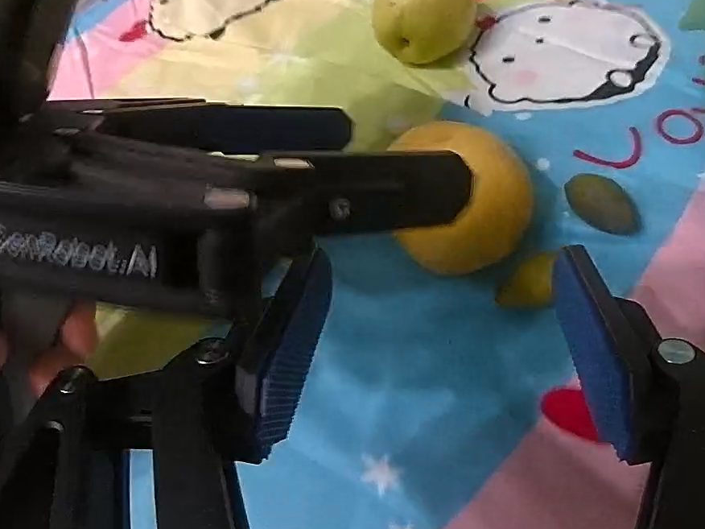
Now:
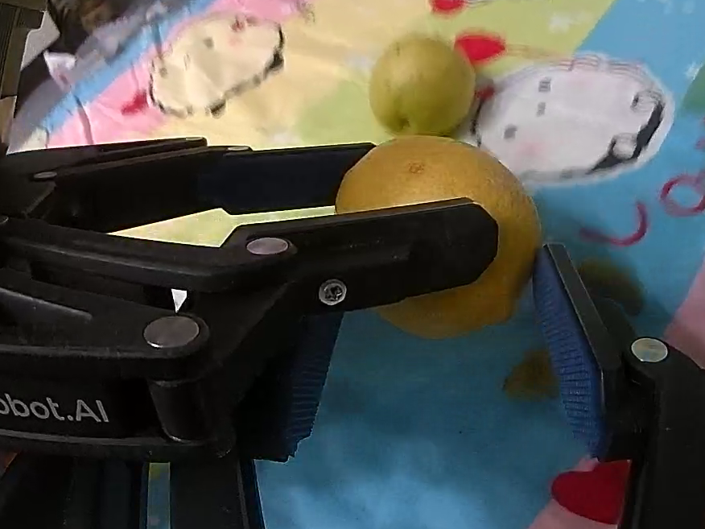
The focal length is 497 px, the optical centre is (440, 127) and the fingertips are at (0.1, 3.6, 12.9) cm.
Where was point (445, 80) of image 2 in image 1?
[448, 2]
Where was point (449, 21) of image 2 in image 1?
out of view
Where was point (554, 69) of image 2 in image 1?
[554, 7]
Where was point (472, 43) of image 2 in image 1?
out of view
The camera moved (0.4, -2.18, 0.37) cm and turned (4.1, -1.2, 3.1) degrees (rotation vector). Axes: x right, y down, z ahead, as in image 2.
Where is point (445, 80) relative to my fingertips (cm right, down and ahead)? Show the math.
In image 1: (448, 2)
Lens distortion: small
Without the rotation = (448, 2) rotated by (-4.1, 1.2, -3.1) degrees = (452, 39)
Shift in y = 39 - 80 = -41 px
Pixels from centre = 39 - 127 = -88 px
Depth = (focal length · move down - pixels from centre · move ahead) / shift = (497 · (-2.18) - (-88) · 0.37) / (-41) = (-1083.46 - (-32.56)) / (-41) = -1050.9 / (-41) = 25.6 cm
Right of the camera = (x - centre x) · depth / focal length = (445 - 440) · 25.6 / 497 = 0.3 cm
Down from the camera = (y - centre y) · depth / focal length = (80 - 127) · 25.6 / 497 = -2.4 cm
From the fingertips = (right, down, depth) - fingertips = (0.3, -2.4, 25.6) - (0.1, 3.6, 12.9) = (0.2, -6.0, 12.7) cm
Between the fingers? no
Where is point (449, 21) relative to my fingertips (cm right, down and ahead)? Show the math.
In image 1: out of view, so can't triangulate
Depth by eye ≈ 36.2 cm
Right of the camera ≈ 0.7 cm
Down from the camera ≈ -7.9 cm
From the fingertips = (right, down, depth) - fingertips = (0.7, -7.9, 36.2) - (0.1, 3.6, 12.9) = (0.6, -11.5, 23.3) cm
Between the fingers? no
